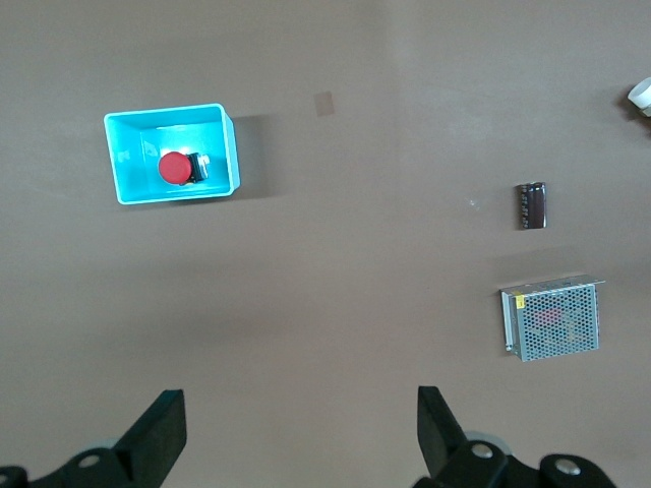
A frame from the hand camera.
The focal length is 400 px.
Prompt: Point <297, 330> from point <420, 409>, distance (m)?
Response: 0.457 metres

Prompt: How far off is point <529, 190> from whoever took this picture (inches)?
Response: 20.9 inches

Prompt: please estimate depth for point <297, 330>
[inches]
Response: 23.1 inches

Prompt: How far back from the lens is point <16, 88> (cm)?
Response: 52.9 centimetres

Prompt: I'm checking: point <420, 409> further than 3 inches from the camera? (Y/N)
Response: Y

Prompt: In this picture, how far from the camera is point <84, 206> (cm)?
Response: 55.7 centimetres

